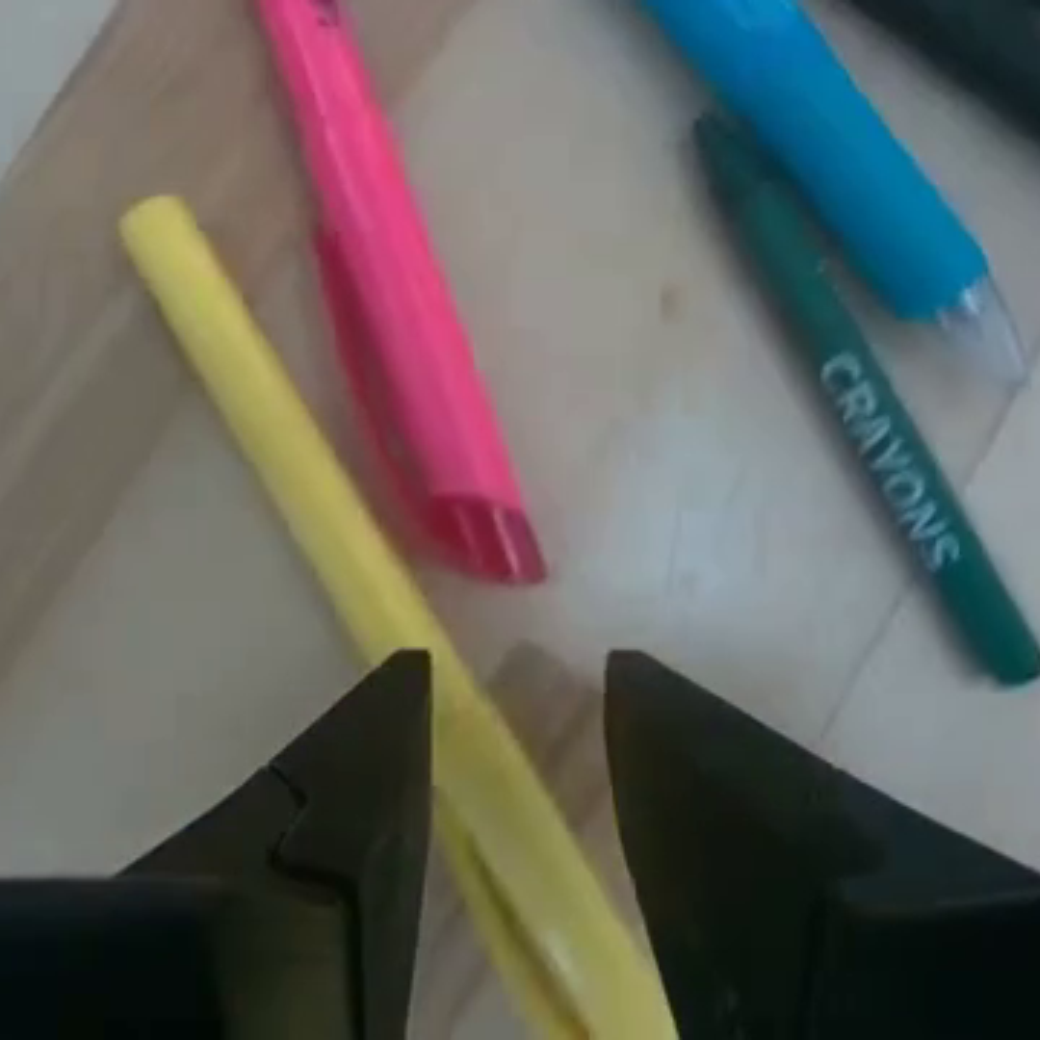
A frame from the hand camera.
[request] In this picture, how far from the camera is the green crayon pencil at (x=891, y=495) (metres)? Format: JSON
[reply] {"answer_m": 0.127}
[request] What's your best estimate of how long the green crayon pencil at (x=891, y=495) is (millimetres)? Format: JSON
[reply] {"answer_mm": 88}
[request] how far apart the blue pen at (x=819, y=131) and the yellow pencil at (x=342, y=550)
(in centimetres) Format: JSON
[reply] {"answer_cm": 8.1}
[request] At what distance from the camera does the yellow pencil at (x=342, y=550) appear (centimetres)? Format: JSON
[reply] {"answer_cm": 11.9}
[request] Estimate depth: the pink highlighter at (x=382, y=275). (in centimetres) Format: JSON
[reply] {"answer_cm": 11.7}
